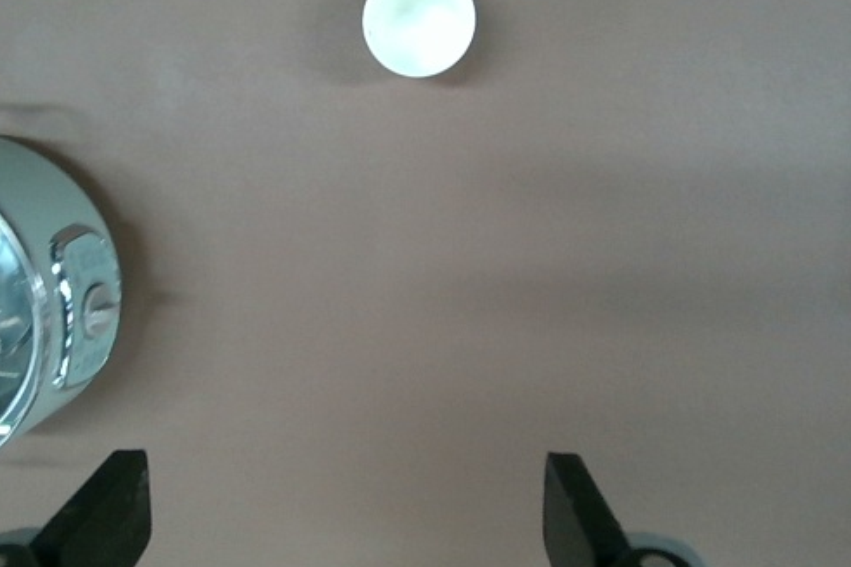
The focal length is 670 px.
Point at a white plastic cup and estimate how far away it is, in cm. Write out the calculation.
Location: (420, 9)
Edges: (363, 19), (474, 19)
Apparent size = 474 - 363 = 111 px
Physical size ≈ 7.9 cm
Distance = focal length * physical size / apparent size = 670 * 7.9 / 111 = 47.7 cm
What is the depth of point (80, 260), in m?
0.493
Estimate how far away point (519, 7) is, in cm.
54.0
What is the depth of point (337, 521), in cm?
60.9
